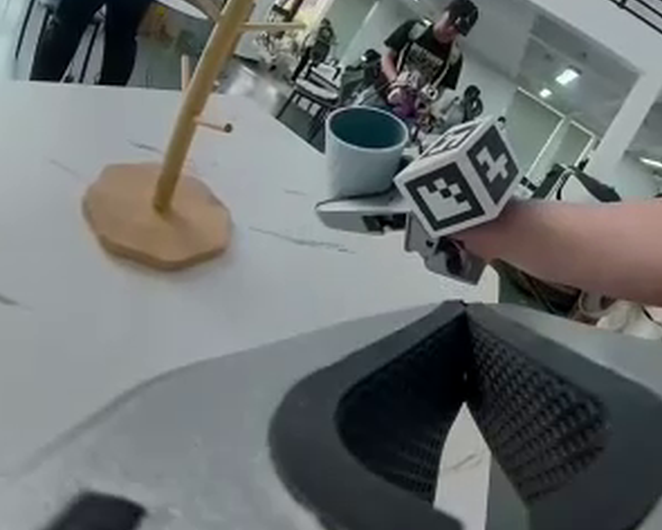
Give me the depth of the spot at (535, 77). Around 3.539 meters.
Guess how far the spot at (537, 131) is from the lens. Around 3.902 meters.
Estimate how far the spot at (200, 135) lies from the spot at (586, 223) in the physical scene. Around 0.564 meters.
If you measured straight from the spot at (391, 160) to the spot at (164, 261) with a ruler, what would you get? Around 0.233 meters.
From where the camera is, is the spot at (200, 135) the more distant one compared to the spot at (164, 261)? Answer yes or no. Yes.
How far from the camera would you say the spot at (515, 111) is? Around 3.981 meters.
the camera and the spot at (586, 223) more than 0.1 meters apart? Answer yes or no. Yes.
